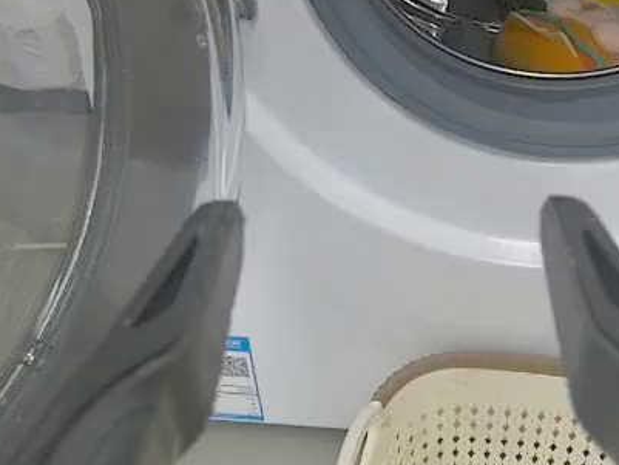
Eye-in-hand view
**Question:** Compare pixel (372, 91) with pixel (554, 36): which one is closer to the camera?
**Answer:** Pixel (372, 91), I think.

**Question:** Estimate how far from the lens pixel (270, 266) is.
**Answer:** 55.7 centimetres.

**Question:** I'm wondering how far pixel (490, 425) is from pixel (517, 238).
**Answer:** Straight line: 16.7 centimetres.

